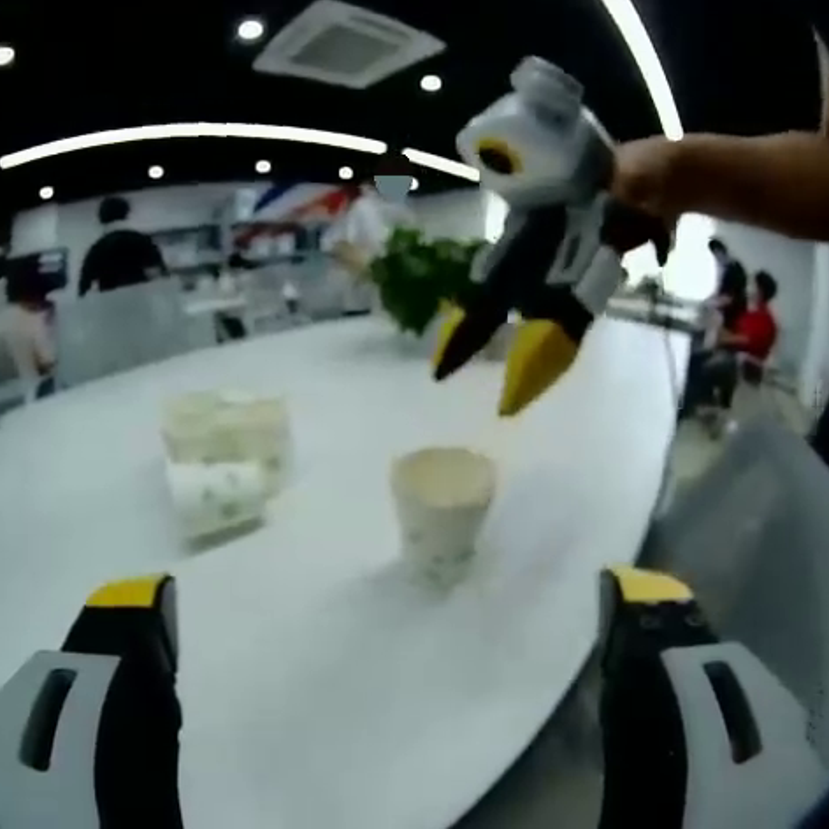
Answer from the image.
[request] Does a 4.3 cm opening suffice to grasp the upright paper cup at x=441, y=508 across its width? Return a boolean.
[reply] False
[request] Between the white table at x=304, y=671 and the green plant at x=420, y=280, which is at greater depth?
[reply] The green plant
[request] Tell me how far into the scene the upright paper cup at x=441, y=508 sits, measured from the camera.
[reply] 21.5 cm
